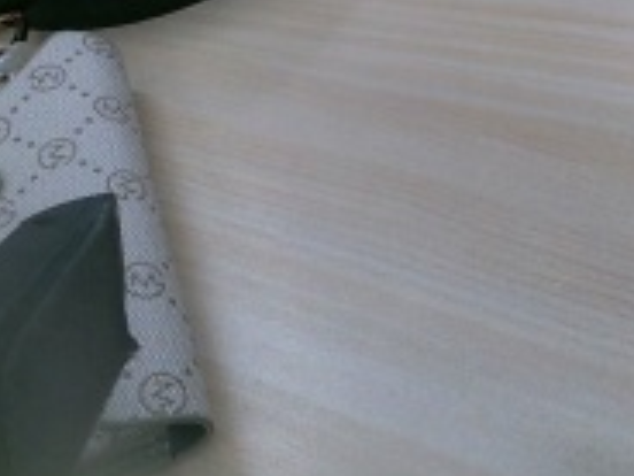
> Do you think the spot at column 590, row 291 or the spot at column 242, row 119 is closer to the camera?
The spot at column 590, row 291.
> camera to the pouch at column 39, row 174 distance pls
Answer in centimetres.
15.9 centimetres.
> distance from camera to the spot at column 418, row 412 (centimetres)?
14.8 centimetres.
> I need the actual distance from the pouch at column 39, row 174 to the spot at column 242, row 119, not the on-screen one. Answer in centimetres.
5.5 centimetres.
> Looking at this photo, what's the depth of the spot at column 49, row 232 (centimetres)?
8.6 centimetres.
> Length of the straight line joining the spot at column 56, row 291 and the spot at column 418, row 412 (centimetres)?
9.0 centimetres.
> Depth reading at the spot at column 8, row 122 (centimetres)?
16.8 centimetres.
